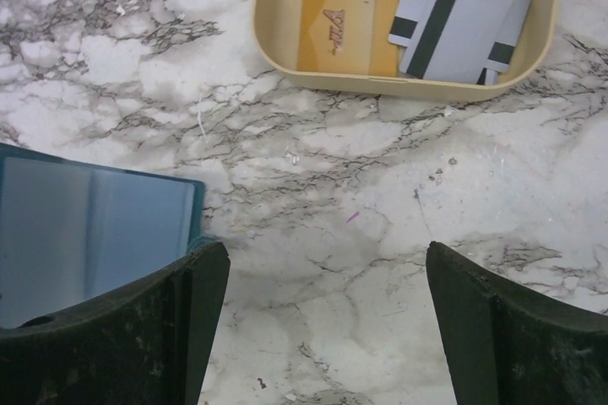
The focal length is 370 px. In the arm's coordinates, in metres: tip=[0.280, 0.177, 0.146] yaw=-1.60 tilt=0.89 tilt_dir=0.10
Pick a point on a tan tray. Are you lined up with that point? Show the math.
Tan tray: at (274, 34)
Going straight down, the gripper lands at: (359, 231)
Offset right in the picture ≈ -0.057 m
Offset up in the picture ≈ 0.145 m
Picture right, in the arm's axes = (cos(yaw), sin(yaw)) = (cos(-1.60), sin(-1.60)) = (-0.029, -1.000)
Picture up, in the arm's axes = (-sin(yaw), cos(yaw)) = (1.000, -0.029)
Move = offset right × picture right + offset up × picture up = -0.057 × (-0.029, -1.000) + 0.145 × (1.000, -0.029) = (0.147, 0.053) m
Goal = tip + move = (0.280, 0.177) + (0.147, 0.053) = (0.427, 0.230) m
Length of the move = √(0.147² + 0.053²) = 0.156 m
Lined up (within 0.02 m)? 0.156 ≥ 0.02, so no
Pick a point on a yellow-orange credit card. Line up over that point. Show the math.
Yellow-orange credit card: at (344, 45)
Going straight down, the gripper lands at: (359, 231)
Offset right in the picture ≈ -0.007 m
Offset up in the picture ≈ 0.137 m
Picture right, in the arm's axes = (cos(yaw), sin(yaw)) = (cos(-1.60), sin(-1.60)) = (-0.029, -1.000)
Picture up, in the arm's axes = (-sin(yaw), cos(yaw)) = (1.000, -0.029)
Move = offset right × picture right + offset up × picture up = -0.007 × (-0.029, -1.000) + 0.137 × (1.000, -0.029) = (0.137, 0.003) m
Goal = tip + move = (0.280, 0.177) + (0.137, 0.003) = (0.417, 0.180) m
Length of the move = √(0.137² + 0.003²) = 0.137 m
Lined up to begin with (within 0.02 m)? 0.137 ≥ 0.02, so no
